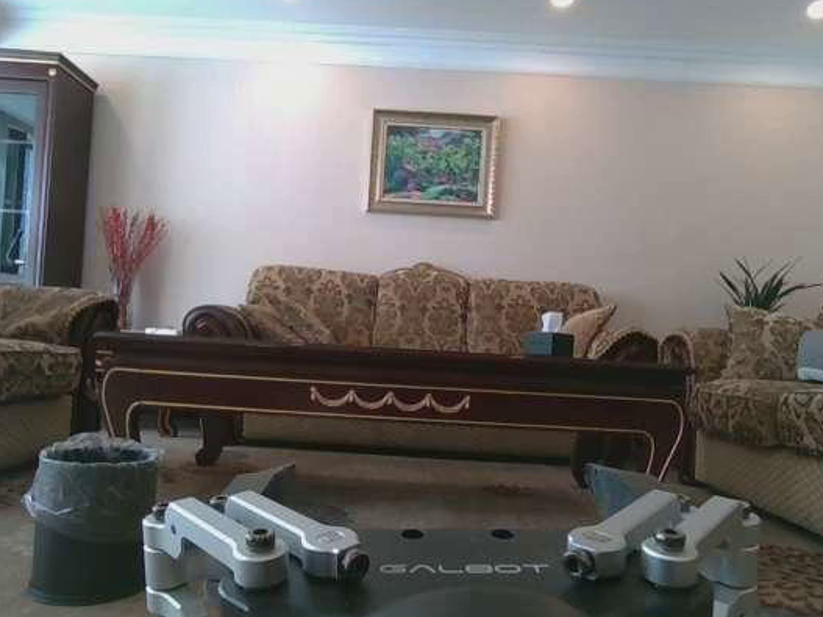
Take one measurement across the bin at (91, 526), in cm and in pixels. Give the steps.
Actual size ≈ 34.0 cm
Endpoints: (91, 433), (91, 603)
Size in the image = 603 - 433 = 170 px
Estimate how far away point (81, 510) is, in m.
1.073
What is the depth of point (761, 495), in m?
1.916
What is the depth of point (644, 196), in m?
3.641
